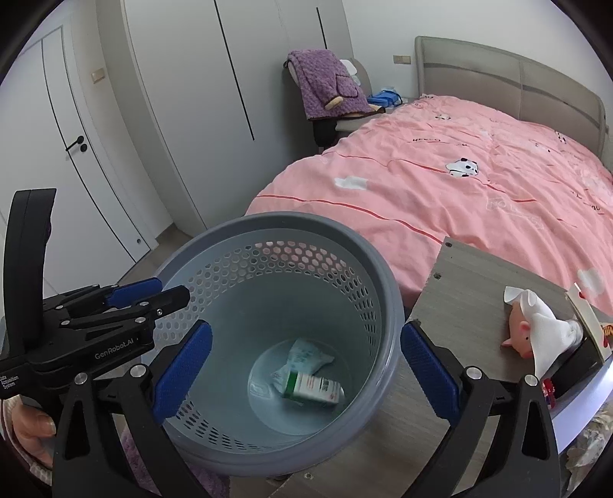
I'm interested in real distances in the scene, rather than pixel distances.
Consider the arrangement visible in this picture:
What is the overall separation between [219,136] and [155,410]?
130.6 cm

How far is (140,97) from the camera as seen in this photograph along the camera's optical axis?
2.223 feet

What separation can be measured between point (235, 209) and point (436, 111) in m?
1.344

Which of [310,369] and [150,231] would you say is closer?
[310,369]

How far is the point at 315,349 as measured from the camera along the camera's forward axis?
0.375 m

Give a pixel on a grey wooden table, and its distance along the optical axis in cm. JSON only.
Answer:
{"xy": [460, 299], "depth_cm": 17.9}

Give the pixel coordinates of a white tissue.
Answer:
[536,330]

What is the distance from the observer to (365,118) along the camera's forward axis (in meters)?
1.212

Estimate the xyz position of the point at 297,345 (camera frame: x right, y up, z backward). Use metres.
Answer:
(-0.016, -0.153, -0.385)

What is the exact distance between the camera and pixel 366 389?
0.404 feet

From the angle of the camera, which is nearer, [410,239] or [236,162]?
[410,239]

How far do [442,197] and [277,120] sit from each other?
1289 millimetres

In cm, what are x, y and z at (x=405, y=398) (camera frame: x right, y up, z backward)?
(7.0, -10.1, -13.5)

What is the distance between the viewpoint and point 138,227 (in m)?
1.350

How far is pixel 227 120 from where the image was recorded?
3.519ft

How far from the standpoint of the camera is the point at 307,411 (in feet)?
0.981

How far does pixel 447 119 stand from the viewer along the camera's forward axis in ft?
2.815

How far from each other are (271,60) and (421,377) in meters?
1.645
